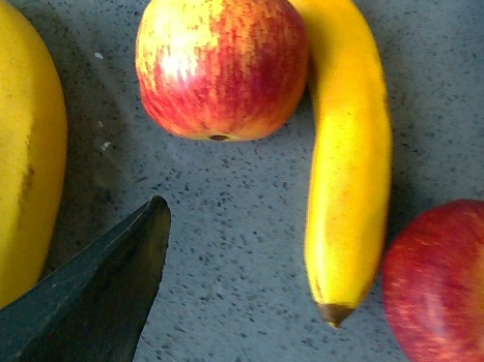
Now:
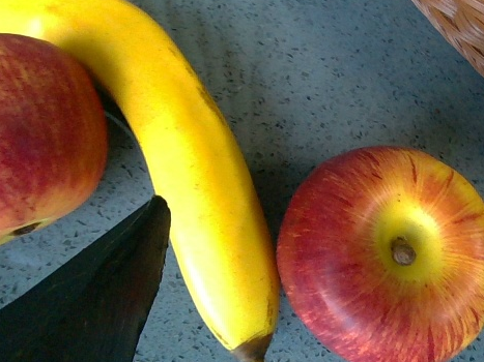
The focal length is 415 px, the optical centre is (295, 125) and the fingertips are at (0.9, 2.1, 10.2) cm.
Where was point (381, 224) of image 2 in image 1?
out of view
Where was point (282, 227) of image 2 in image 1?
[407, 232]
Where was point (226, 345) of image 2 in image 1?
[318, 298]
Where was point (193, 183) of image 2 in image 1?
[351, 165]
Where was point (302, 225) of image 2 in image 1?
[433, 238]
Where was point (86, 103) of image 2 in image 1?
[304, 69]
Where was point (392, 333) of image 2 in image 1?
[475, 356]
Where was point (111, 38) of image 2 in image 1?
[334, 27]
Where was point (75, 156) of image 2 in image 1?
[284, 103]
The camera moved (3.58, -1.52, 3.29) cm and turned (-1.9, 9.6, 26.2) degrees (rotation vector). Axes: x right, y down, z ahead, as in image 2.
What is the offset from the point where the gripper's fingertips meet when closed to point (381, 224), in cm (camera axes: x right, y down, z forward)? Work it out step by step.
In image 1: out of view, so can't triangulate
Depth ≈ 12.7 cm
Right of the camera = (x - centre x) × depth / focal length = (381 - 295) × 12.7 / 415 = 2.6 cm
Down from the camera = (y - centre y) × depth / focal length = (224 - 125) × 12.7 / 415 = 3.0 cm
From the fingertips = (right, down, depth) - fingertips = (2.6, 3.0, 12.7) - (0.9, 2.1, 10.2) = (1.7, 0.9, 2.5) cm
Between the fingers? no
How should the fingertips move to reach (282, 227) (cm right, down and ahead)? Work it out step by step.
In image 1: (407, 232)
Lens distortion: small
With the camera's turn undone = (407, 232) rotated by (1.9, -9.6, -26.2) degrees = (368, 172)
Parallax in x = 368 - 282 = 86 px
Pixels from centre = 368 - 295 = 73 px
Depth = (focal length × move right - pixels from centre × move ahead) / parallax = (415 × 3.58 - 73 × 3.29) / 86 = (1485.7 - 240.17) / 86 = 1245.53 / 86 = 14.5 cm
Right of the camera = (x - centre x) × depth / focal length = (282 - 295) × 14.5 / 415 = -0.5 cm
Down from the camera = (y - centre y) × depth / focal length = (227 - 125) × 14.5 / 415 = 3.6 cm
From the fingertips = (right, down, depth) - fingertips = (-0.5, 3.6, 14.5) - (0.9, 2.1, 10.2) = (-1.4, 1.5, 4.3) cm
Between the fingers? no
